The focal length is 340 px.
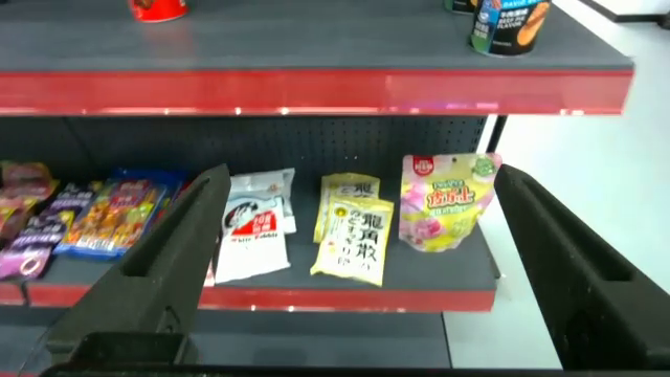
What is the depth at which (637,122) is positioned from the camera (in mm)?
1740

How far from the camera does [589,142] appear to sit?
1.652m

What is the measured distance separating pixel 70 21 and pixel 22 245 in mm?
497

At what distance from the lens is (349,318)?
1.003 m

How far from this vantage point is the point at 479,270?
2.140ft

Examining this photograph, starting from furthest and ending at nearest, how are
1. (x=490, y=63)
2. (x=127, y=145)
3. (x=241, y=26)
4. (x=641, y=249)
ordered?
1. (x=641, y=249)
2. (x=127, y=145)
3. (x=241, y=26)
4. (x=490, y=63)

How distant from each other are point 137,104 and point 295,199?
0.463m

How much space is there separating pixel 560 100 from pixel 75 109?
0.474m

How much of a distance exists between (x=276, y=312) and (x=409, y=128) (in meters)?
0.663

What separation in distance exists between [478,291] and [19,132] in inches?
40.26

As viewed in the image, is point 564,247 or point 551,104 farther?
point 551,104

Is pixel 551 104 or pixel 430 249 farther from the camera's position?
pixel 430 249

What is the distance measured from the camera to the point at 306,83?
1.061 feet

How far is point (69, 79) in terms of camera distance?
0.331 m

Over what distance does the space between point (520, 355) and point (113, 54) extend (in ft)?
3.973

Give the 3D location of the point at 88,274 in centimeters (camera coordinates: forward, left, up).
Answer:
(65.4, 47.2, -16.2)

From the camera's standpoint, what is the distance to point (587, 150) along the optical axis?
5.329 feet

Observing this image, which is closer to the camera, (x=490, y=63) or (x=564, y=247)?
(x=564, y=247)

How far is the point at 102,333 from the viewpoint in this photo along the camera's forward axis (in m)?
0.062

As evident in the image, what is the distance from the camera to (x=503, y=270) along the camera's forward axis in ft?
3.974

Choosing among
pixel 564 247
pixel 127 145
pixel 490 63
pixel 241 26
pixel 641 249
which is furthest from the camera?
pixel 641 249

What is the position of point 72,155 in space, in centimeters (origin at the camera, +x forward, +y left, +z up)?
(80.7, 62.1, 8.1)

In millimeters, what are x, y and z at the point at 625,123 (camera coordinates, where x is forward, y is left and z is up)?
(1738, -1451, 337)
